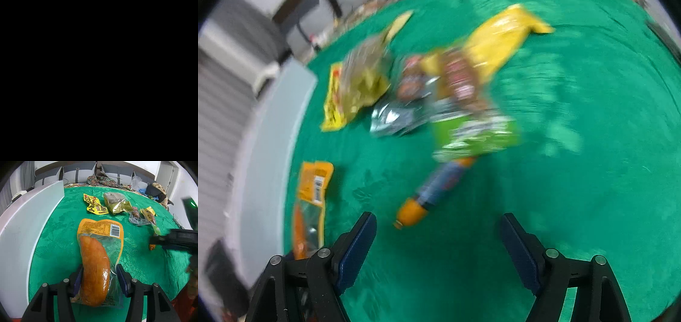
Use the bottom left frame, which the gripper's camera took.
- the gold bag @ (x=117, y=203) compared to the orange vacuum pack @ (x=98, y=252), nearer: The orange vacuum pack
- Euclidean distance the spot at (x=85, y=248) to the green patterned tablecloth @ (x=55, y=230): 124 millimetres
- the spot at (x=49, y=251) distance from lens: 143 millimetres
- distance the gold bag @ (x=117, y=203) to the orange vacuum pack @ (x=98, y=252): 194 millimetres
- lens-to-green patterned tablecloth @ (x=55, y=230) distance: 178 millimetres
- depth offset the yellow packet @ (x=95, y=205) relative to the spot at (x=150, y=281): 116 millimetres
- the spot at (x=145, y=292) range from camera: 60 millimetres
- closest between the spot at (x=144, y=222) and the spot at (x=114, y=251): The spot at (x=114, y=251)
